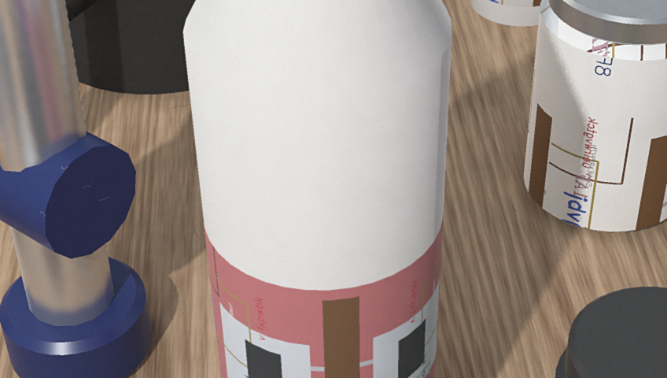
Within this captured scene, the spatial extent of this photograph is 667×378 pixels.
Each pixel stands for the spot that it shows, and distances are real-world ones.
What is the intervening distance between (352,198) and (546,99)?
27.6 cm

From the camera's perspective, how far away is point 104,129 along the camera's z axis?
2.501 ft

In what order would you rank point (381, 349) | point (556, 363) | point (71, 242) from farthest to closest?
point (556, 363) → point (71, 242) → point (381, 349)

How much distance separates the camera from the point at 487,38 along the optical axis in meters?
0.836

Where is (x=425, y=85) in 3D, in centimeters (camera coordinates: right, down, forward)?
(2.9, -3.2, 38.8)

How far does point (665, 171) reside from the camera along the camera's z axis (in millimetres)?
650

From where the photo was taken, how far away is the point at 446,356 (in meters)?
0.608

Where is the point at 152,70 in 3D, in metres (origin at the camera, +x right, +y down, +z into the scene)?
(-0.114, -0.075, 0.779)

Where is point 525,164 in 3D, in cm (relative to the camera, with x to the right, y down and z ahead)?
(10.9, -1.4, 70.2)

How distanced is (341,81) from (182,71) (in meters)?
0.425

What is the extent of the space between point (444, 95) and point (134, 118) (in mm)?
399

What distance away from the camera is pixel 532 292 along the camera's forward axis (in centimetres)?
64.2

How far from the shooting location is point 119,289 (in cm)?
59.8

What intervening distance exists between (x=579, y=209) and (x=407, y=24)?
0.313m

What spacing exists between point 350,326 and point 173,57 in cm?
38.2

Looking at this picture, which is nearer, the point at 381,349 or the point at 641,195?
the point at 381,349

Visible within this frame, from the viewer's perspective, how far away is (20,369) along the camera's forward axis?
59.1cm

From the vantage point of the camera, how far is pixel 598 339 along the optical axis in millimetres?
403

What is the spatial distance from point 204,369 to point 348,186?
0.238m

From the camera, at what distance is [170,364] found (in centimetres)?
60.7

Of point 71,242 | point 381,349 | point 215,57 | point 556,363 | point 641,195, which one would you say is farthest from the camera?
point 641,195

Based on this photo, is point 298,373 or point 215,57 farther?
point 298,373
